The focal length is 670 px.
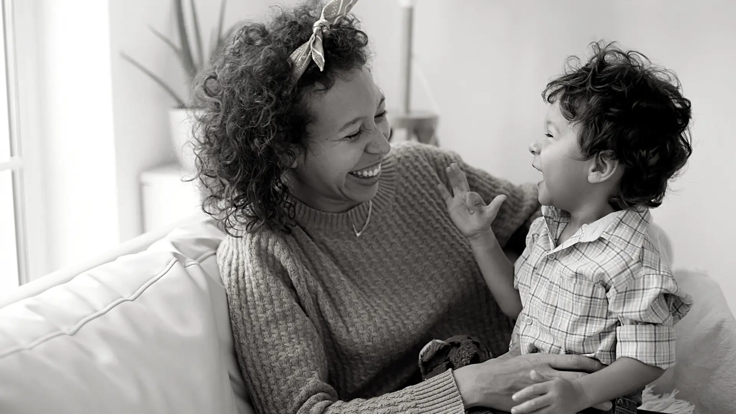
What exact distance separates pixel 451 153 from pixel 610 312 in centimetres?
68

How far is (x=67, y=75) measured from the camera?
2414mm

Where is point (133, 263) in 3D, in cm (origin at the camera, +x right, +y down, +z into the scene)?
(-45, 11, 130)

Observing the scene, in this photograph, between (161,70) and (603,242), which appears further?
(161,70)

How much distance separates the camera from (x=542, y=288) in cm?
137

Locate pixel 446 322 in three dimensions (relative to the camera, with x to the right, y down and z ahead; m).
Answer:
(0.19, 0.28, 1.63)

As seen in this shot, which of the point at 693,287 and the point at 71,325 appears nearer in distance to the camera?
the point at 71,325

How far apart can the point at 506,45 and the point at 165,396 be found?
2.44 meters

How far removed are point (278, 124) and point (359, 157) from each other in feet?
0.63

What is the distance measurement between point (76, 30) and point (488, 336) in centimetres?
179

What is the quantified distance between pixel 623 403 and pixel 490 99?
6.87 feet

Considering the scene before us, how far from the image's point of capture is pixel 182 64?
259cm

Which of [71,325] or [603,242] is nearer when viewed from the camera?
[71,325]

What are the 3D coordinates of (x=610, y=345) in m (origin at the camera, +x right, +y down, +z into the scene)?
(0.46, 0.26, 1.26)

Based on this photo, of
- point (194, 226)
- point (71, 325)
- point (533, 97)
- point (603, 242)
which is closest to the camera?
point (71, 325)

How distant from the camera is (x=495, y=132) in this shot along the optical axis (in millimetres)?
3207

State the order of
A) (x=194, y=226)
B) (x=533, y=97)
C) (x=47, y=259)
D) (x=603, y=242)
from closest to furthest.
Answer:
(x=603, y=242) → (x=194, y=226) → (x=47, y=259) → (x=533, y=97)

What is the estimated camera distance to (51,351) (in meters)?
1.01

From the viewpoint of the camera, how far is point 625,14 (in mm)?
2775

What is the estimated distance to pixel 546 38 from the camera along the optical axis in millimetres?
2980

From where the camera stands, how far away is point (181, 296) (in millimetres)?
1235

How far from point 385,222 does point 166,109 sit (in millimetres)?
1574

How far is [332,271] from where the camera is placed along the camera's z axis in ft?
4.77
